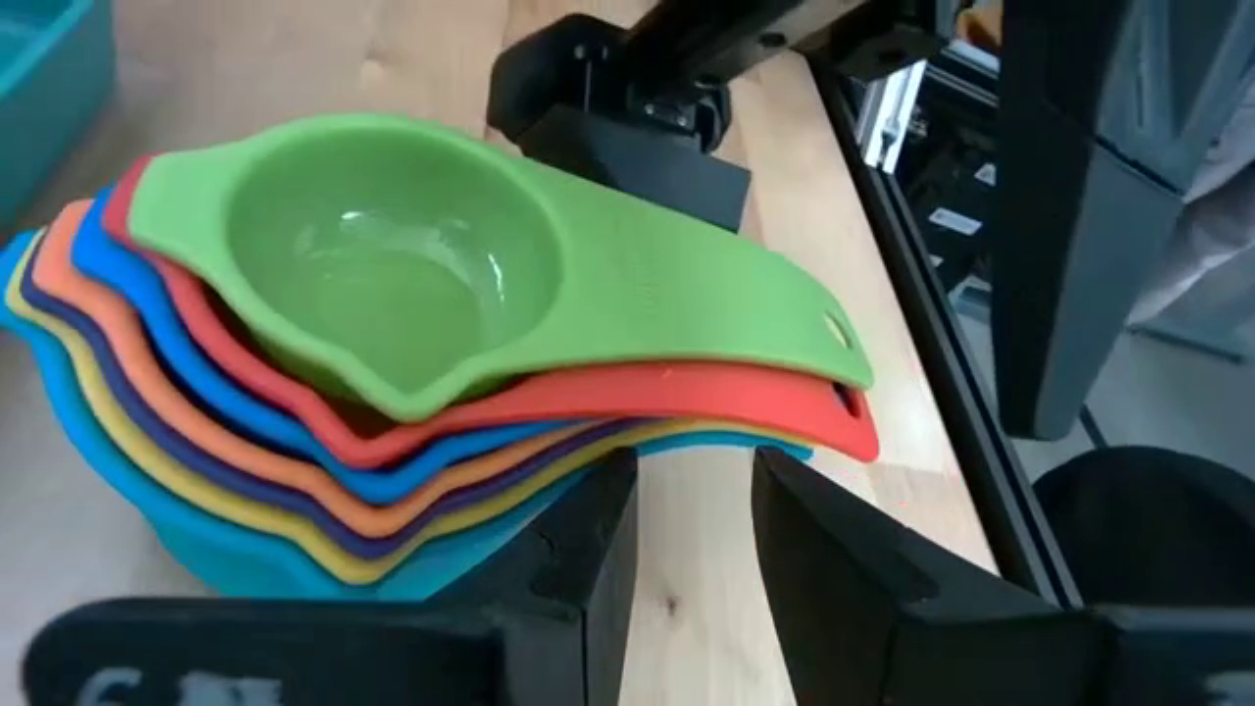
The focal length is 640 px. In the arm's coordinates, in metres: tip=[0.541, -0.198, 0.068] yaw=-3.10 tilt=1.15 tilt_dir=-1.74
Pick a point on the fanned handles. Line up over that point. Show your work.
Fanned handles: pixel (746, 383)
Going straight down, the gripper lands at: (691, 470)
Gap right in the picture ≈ -0.001 m
Gap up in the picture ≈ 0.003 m
Picture right, in the arm's axes = (cos(yaw), sin(yaw)) = (cos(-3.10), sin(-3.10)) = (-0.999, -0.042)
Picture up, in the arm's axes = (-sin(yaw), cos(yaw)) = (0.042, -0.999)
Move = gap right × picture right + gap up × picture up = -0.001 × (-0.999, -0.042) + 0.003 × (0.042, -0.999) = (0.001, -0.003) m
Target = tip + move = (0.541, -0.198) + (0.001, -0.003) = (0.542, -0.201) m
Length of the move = √(0.001² + (-0.003)²) = 0.003 m
Lined up to begin with (within 0.02 m)? 0.003 < 0.02, so yes
